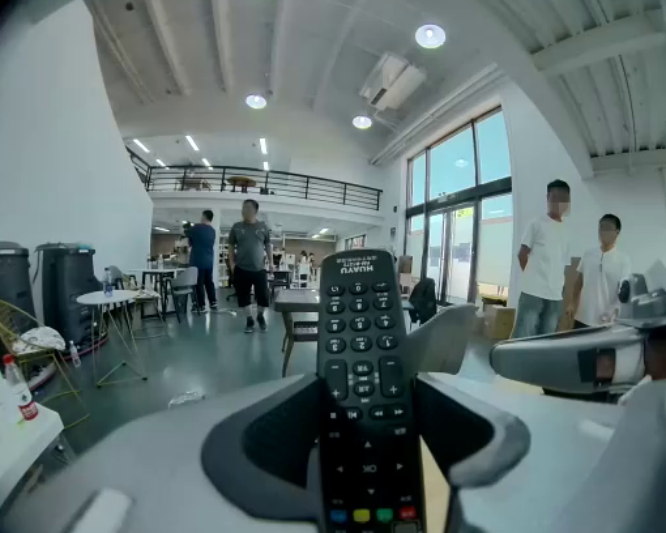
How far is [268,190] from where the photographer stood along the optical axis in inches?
231.20

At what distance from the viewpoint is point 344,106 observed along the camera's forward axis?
16.050 feet

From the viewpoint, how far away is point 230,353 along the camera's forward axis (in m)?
1.838

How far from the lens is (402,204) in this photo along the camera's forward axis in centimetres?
537.0

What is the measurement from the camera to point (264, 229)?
258.0 centimetres

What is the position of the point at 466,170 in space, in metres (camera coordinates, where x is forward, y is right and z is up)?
(3.440, 2.772, 2.123)

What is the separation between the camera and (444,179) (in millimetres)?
4077

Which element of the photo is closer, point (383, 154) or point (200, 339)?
point (200, 339)

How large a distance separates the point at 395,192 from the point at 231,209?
4.734 metres

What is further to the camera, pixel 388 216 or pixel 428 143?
pixel 388 216

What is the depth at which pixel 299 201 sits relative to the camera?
5.633 meters

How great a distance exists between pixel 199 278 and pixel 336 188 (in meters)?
4.581

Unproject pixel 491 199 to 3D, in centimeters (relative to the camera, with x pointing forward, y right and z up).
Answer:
(294.7, 293.4, 134.0)

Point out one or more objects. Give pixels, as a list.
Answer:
- remote control [364, 410]

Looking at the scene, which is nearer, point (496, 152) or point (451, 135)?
point (496, 152)

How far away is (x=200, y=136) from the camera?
5.058 meters

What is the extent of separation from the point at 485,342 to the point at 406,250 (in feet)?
12.086

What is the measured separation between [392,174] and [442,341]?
20.169 feet
